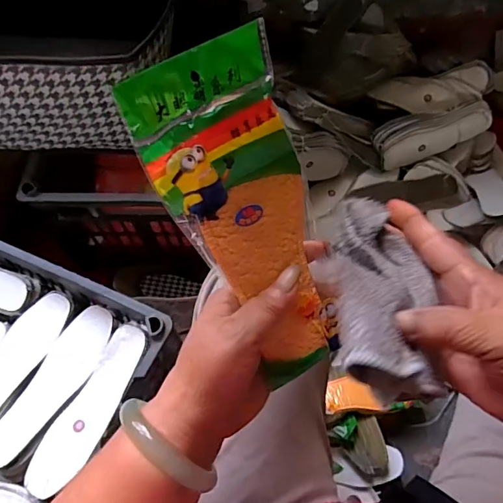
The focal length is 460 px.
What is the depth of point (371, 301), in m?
0.264
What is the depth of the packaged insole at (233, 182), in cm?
27.8
